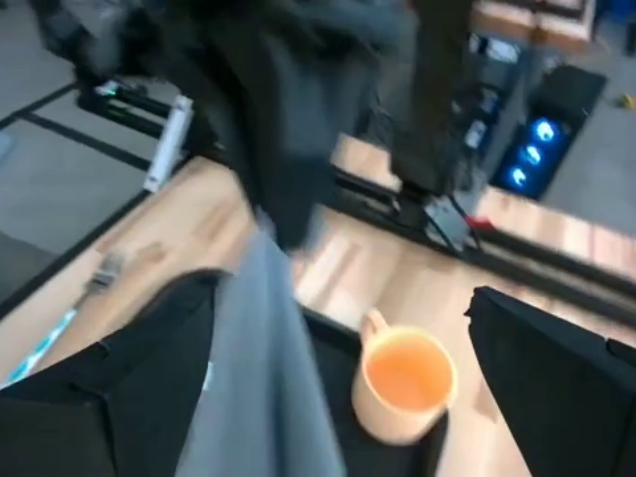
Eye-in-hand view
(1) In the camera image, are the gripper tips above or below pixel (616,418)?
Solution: above
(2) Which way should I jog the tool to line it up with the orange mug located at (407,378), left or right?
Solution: right
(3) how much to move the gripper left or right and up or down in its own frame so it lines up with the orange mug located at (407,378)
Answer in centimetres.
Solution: right: 8.9 cm, down: 24.6 cm
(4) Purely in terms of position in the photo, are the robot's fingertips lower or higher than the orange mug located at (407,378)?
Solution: higher
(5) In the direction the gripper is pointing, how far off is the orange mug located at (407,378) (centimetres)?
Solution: 27.9 cm
